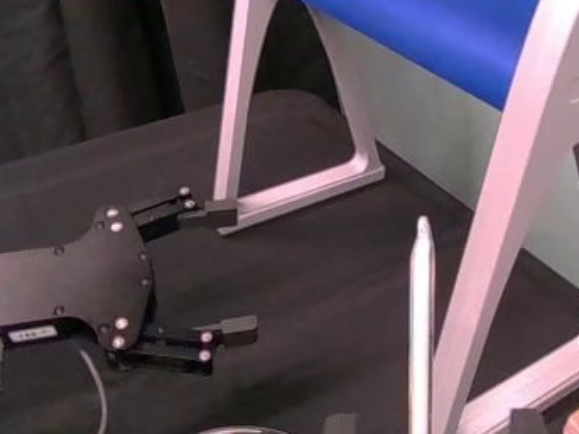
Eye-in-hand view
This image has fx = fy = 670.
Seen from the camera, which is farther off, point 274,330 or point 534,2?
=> I'd go with point 274,330.
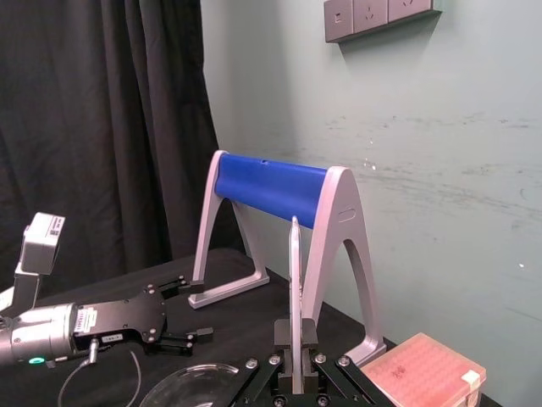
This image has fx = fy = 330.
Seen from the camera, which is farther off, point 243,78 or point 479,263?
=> I'd go with point 243,78.
